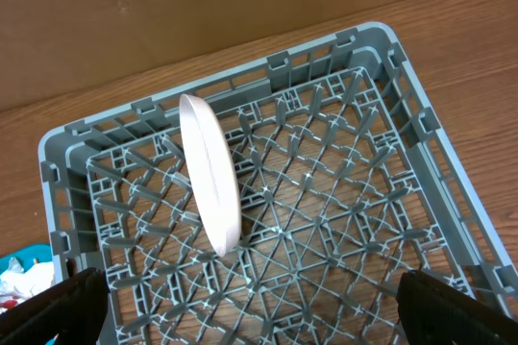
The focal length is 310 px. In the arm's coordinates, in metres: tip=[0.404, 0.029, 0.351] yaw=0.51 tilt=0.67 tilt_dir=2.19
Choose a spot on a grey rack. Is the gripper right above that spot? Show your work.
Grey rack: pixel (362, 208)
Spot straight below the gripper: (274, 257)
Error right in the picture ≈ 0.121 m
Error up in the picture ≈ 0.064 m
Picture right, in the arm's axes = (cos(yaw), sin(yaw)) = (cos(0.51), sin(0.51)) = (0.873, 0.488)
Picture up, in the arm's axes = (-sin(yaw), cos(yaw)) = (-0.488, 0.873)
Move = error right * picture right + error up * picture up = 0.121 * (0.873, 0.488) + 0.064 * (-0.488, 0.873) = (0.074, 0.115) m
New position = tip + move = (0.404, 0.029) + (0.074, 0.115) = (0.478, 0.144) m
Distance to move = sqrt(0.074^2 + 0.115^2) = 0.137 m
Lined up (within 0.02 m)? 0.137 >= 0.02, so no
